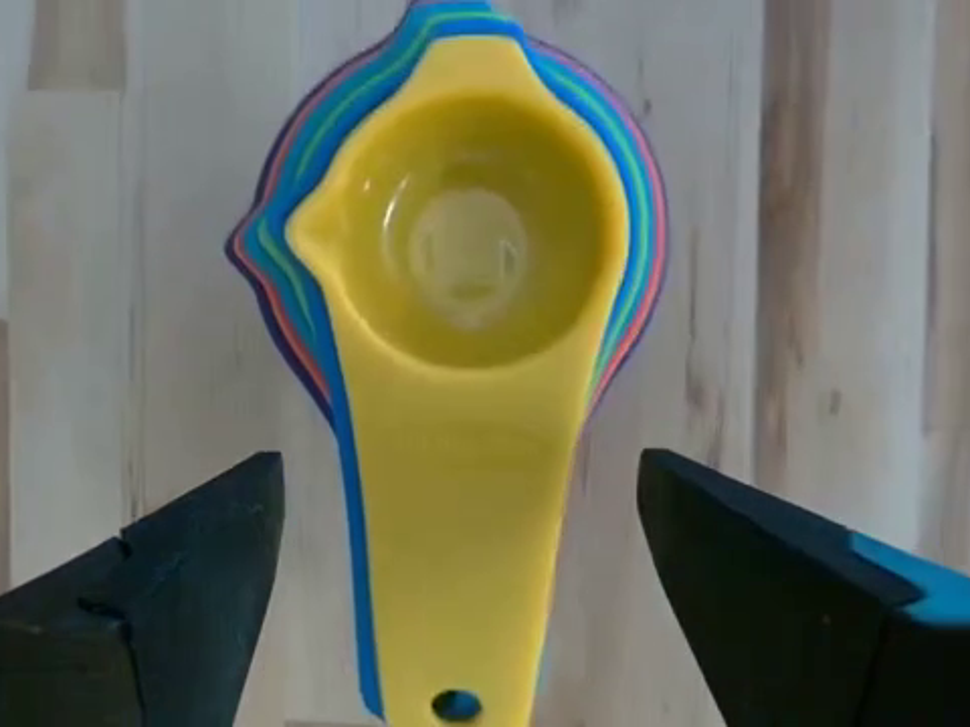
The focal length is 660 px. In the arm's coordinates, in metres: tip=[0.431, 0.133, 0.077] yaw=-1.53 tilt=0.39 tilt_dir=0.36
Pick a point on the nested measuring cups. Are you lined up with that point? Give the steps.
Nested measuring cups: at (467, 263)
Where the gripper would land: (469, 471)
Gap right in the picture ≈ 0.000 m
Gap up in the picture ≈ 0.038 m
Picture right, in the arm's axes = (cos(yaw), sin(yaw)) = (cos(-1.53), sin(-1.53)) = (0.041, -0.999)
Picture up, in the arm's axes = (-sin(yaw), cos(yaw)) = (0.999, 0.041)
Move = gap right × picture right + gap up × picture up = 0.000 × (0.041, -0.999) + 0.038 × (0.999, 0.041) = (0.038, 0.002) m
Target = tip + move = (0.431, 0.133) + (0.038, 0.002) = (0.469, 0.135) m
Length of the move = √(0.038² + 0.002²) = 0.038 m
Lined up (within 0.02 m)? 0.038 ≥ 0.02, so no
